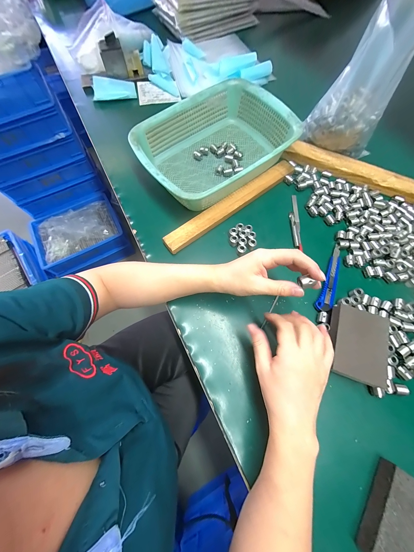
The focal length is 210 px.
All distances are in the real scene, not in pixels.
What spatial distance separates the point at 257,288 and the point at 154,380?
29.3 centimetres

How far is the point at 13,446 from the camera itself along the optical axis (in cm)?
14.1

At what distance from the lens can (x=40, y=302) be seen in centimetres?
24.2

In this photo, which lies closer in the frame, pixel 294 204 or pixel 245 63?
pixel 294 204

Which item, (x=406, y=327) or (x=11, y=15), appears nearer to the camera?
(x=406, y=327)

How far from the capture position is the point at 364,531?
0.247m

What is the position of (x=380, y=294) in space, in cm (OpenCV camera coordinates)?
(31.0, 3.3, 37.2)

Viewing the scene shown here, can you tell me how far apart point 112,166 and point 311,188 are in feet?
2.068

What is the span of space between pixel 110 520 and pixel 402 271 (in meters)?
0.504

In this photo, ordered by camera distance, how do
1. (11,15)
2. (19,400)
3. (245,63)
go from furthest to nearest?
(11,15), (245,63), (19,400)

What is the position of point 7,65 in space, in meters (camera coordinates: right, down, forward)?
(-0.623, -0.659, 0.650)

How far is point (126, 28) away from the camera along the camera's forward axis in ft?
1.814

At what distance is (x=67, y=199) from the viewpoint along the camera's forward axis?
3.440 feet

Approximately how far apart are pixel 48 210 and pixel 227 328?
3.811ft

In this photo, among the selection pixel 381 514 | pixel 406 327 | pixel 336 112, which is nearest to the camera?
pixel 381 514

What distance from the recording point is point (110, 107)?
557mm

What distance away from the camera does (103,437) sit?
204 millimetres

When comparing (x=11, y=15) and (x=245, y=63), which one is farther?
(x=11, y=15)

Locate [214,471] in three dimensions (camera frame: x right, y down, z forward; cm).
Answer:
(3.2, 78.1, 83.1)

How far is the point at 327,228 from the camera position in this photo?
0.413 metres

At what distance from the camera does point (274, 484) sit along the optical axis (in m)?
0.223

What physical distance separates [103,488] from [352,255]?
1.487ft

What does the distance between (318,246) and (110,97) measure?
0.629 m
